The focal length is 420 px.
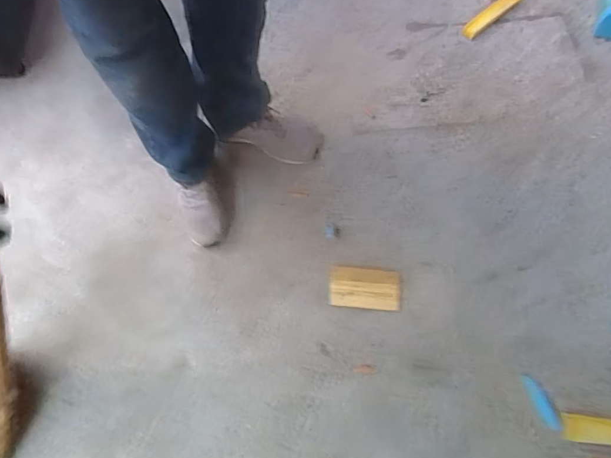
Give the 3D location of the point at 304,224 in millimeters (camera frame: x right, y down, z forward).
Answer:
(-3, -10, 936)

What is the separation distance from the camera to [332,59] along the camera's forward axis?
1131 mm

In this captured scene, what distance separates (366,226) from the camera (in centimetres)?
93.9

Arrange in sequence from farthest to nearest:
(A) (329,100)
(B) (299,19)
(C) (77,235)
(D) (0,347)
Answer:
1. (B) (299,19)
2. (A) (329,100)
3. (C) (77,235)
4. (D) (0,347)

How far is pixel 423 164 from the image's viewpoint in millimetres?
990

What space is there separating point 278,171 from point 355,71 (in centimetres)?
36.9

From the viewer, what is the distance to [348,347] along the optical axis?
2.789 feet

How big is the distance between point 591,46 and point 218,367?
1183 millimetres

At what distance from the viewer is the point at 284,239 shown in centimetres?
92.4

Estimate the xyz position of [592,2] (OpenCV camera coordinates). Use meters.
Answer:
(0.754, -0.599, 1.136)

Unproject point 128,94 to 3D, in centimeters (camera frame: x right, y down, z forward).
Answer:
(-26.9, -20.4, 62.2)

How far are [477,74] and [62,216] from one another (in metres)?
1.05

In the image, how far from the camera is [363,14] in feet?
3.84

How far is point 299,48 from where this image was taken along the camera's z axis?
1160 millimetres

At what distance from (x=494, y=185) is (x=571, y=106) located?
0.29 metres

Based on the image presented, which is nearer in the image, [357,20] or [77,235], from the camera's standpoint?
[77,235]

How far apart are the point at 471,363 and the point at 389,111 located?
0.60 meters

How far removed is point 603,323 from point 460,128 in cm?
49.9

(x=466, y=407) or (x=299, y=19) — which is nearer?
(x=466, y=407)

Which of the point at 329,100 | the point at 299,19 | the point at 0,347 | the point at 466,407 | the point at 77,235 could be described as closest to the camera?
the point at 0,347

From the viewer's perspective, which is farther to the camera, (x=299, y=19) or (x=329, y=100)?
(x=299, y=19)

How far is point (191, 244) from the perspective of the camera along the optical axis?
902mm

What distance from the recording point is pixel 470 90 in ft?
3.48
